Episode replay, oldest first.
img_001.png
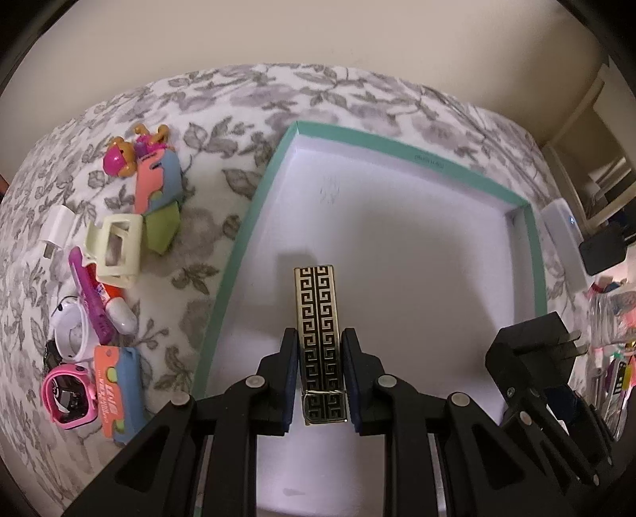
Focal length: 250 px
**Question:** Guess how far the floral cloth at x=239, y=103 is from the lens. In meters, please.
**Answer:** 0.218 m

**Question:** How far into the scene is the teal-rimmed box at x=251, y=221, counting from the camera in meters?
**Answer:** 0.142 m

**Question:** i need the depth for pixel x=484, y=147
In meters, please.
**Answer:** 0.225 m

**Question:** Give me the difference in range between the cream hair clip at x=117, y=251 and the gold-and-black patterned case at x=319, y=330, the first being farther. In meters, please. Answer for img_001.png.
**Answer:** 0.044 m

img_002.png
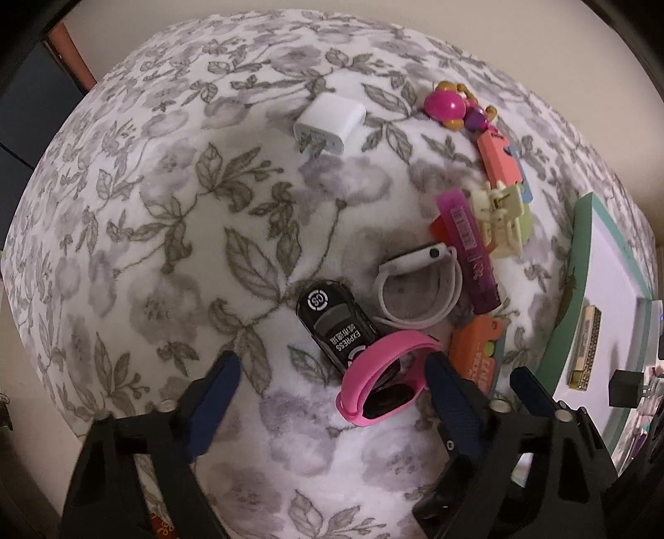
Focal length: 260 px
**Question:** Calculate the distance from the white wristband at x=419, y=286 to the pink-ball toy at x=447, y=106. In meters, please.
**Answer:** 0.160 m

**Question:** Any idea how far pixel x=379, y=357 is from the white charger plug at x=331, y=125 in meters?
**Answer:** 0.156 m

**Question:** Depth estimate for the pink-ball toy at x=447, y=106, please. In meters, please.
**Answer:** 0.163 m

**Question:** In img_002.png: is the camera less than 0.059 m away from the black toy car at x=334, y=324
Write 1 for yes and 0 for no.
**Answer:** 0

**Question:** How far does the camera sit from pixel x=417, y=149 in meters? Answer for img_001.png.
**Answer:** 0.167 m

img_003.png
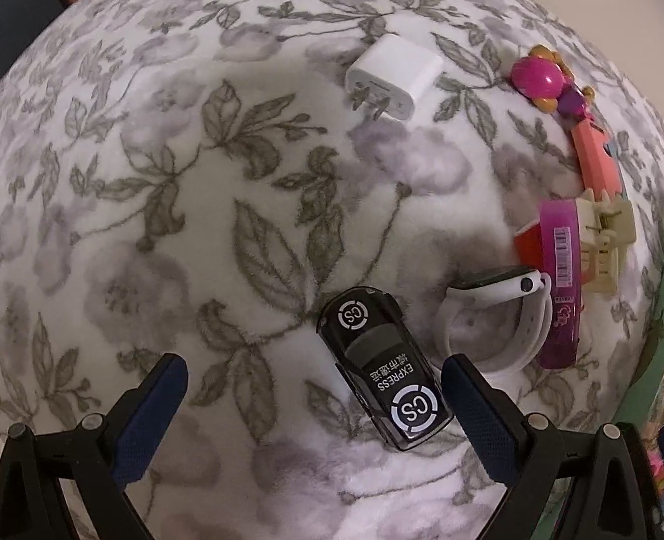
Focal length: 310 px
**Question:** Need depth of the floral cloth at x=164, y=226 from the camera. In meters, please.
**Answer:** 0.143 m

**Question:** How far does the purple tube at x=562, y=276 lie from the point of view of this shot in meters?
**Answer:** 0.111 m

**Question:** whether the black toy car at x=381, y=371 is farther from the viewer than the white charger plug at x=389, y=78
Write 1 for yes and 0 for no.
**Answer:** 0

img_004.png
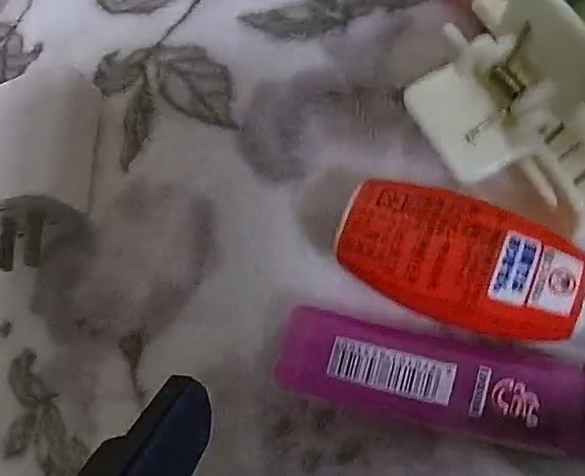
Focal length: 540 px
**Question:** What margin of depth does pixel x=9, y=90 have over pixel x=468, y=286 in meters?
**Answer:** 0.051 m

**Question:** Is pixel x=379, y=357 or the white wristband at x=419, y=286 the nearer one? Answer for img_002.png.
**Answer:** Pixel x=379, y=357

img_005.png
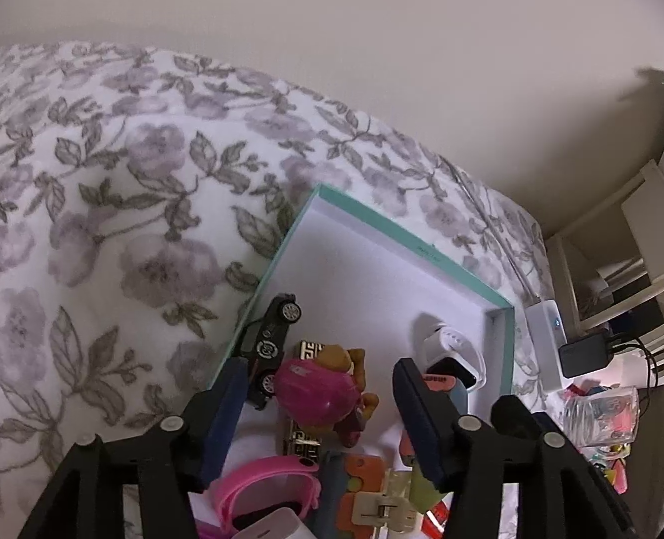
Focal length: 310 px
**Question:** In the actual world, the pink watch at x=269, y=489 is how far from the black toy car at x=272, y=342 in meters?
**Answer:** 0.096 m

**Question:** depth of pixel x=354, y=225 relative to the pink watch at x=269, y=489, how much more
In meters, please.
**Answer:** 0.114 m

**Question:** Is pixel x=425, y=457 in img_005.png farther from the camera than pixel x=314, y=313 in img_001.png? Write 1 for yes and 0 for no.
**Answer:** 0

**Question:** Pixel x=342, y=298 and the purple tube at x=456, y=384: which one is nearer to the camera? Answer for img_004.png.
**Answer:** The purple tube at x=456, y=384

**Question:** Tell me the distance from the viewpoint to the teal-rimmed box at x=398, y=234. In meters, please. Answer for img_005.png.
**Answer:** 0.262 m

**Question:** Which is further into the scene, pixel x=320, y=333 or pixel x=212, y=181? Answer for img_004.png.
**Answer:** Pixel x=212, y=181

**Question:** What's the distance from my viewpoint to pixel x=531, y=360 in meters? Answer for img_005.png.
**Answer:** 0.305 m

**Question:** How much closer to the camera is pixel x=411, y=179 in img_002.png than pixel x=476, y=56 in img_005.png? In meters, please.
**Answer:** 0.124 m

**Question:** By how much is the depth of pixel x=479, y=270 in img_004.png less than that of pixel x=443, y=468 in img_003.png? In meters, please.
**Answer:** 0.022 m

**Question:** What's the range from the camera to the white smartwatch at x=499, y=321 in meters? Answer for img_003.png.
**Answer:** 0.135 m

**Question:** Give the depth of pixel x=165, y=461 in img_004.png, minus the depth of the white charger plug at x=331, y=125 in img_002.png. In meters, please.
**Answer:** -0.059 m

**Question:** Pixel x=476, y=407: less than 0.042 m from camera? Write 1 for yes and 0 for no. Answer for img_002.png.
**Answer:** 0

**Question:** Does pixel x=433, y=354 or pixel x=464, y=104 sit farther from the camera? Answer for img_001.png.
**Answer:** Pixel x=464, y=104

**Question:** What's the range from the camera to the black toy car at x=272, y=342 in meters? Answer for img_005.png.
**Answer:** 0.167 m

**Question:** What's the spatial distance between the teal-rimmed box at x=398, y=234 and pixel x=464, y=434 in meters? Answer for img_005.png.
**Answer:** 0.208 m

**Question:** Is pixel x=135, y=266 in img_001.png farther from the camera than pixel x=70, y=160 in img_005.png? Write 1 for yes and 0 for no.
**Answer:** 0

